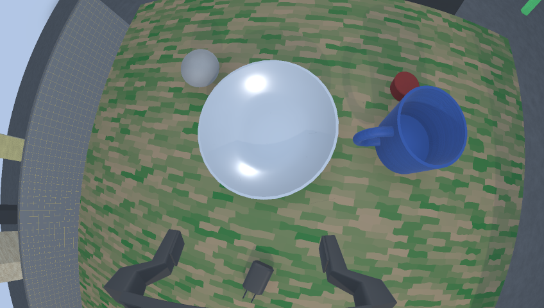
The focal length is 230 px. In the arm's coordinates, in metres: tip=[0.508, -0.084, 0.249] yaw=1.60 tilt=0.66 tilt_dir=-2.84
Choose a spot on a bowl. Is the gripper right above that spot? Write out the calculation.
Bowl: at (268, 129)
Spot straight below the gripper: (289, 210)
Offset right in the picture ~ -0.028 m
Offset up in the picture ~ 0.103 m
Picture right, in the arm's axes = (cos(yaw), sin(yaw)) = (cos(1.60), sin(1.60)) = (-0.029, 1.000)
Picture up, in the arm's axes = (-sin(yaw), cos(yaw)) = (-1.000, -0.029)
Move = offset right * picture right + offset up * picture up = -0.028 * (-0.029, 1.000) + 0.103 * (-1.000, -0.029) = (-0.102, -0.031) m
Target = tip + move = (0.508, -0.084) + (-0.102, -0.031) = (0.406, -0.115) m
Length of the move = sqrt((-0.102)**2 + (-0.031)**2) = 0.107 m
Lined up (within 0.02 m)? 0.107 >= 0.02, so no
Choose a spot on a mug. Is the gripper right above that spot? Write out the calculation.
Mug: at (421, 131)
Spot straight below the gripper: (289, 210)
Offset right in the picture ~ 0.178 m
Offset up in the picture ~ 0.100 m
Picture right, in the arm's axes = (cos(yaw), sin(yaw)) = (cos(1.60), sin(1.60)) = (-0.029, 1.000)
Picture up, in the arm's axes = (-sin(yaw), cos(yaw)) = (-1.000, -0.029)
Move = offset right * picture right + offset up * picture up = 0.178 * (-0.029, 1.000) + 0.100 * (-1.000, -0.029) = (-0.105, 0.175) m
Target = tip + move = (0.508, -0.084) + (-0.105, 0.175) = (0.403, 0.091) m
Length of the move = sqrt((-0.105)**2 + 0.175**2) = 0.204 m
Lined up (within 0.02 m)? 0.204 >= 0.02, so no
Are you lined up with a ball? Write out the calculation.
Ball: at (199, 68)
Spot straight below the gripper: (289, 210)
Offset right in the picture ~ -0.114 m
Offset up in the picture ~ 0.180 m
Picture right, in the arm's axes = (cos(yaw), sin(yaw)) = (cos(1.60), sin(1.60)) = (-0.029, 1.000)
Picture up, in the arm's axes = (-sin(yaw), cos(yaw)) = (-1.000, -0.029)
Move = offset right * picture right + offset up * picture up = -0.114 * (-0.029, 1.000) + 0.180 * (-1.000, -0.029) = (-0.177, -0.119) m
Target = tip + move = (0.508, -0.084) + (-0.177, -0.119) = (0.331, -0.203) m
Length of the move = sqrt((-0.177)**2 + (-0.119)**2) = 0.213 m
Lined up (within 0.02 m)? 0.213 >= 0.02, so no
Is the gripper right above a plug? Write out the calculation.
Plug: at (257, 278)
Spot straight below the gripper: (289, 210)
Offset right in the picture ~ -0.037 m
Offset up in the picture ~ -0.090 m
Picture right, in the arm's axes = (cos(yaw), sin(yaw)) = (cos(1.60), sin(1.60)) = (-0.029, 1.000)
Picture up, in the arm's axes = (-sin(yaw), cos(yaw)) = (-1.000, -0.029)
Move = offset right * picture right + offset up * picture up = -0.037 * (-0.029, 1.000) + (-0.090) * (-1.000, -0.029) = (0.091, -0.034) m
Target = tip + move = (0.508, -0.084) + (0.091, -0.034) = (0.599, -0.118) m
Length of the move = sqrt(0.091**2 + (-0.034)**2) = 0.097 m
Lined up (within 0.02 m)? 0.097 >= 0.02, so no
